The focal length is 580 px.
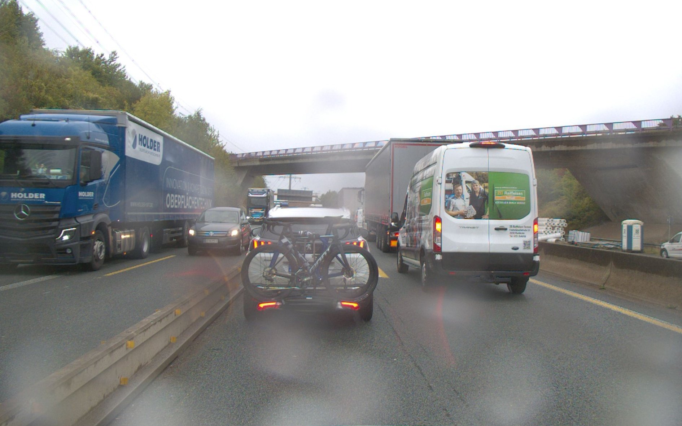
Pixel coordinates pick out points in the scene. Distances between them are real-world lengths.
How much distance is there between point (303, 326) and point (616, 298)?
6.96m

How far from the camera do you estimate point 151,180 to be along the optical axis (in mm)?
18464

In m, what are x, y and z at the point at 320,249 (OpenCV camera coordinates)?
(-0.25, 0.42, 7.17)

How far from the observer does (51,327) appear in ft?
24.9

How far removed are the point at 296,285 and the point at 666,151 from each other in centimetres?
4943

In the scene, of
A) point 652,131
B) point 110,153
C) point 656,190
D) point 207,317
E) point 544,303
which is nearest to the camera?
point 207,317

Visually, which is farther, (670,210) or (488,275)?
(670,210)

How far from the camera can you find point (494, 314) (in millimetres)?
9088

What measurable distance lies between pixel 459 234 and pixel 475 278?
31.4 inches

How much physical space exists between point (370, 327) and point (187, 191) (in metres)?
17.7

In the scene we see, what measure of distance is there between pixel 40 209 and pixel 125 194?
2497mm

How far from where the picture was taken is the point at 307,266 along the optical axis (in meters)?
7.18

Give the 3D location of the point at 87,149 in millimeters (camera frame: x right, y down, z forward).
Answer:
(-6257, -1498, 14403)

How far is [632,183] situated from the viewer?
53981 mm

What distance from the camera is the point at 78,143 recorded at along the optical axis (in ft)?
47.7

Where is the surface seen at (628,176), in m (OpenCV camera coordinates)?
(26.86, -3.22, 54.15)

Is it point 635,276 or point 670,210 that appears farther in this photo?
point 670,210

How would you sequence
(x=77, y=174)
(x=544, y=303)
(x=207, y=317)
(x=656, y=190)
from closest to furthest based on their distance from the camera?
(x=207, y=317) < (x=544, y=303) < (x=77, y=174) < (x=656, y=190)

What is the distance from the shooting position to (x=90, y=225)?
14387mm

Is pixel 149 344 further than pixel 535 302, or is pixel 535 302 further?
pixel 535 302

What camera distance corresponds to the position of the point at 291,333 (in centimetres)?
677

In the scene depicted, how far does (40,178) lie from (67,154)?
217 cm

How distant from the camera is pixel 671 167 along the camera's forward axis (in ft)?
155
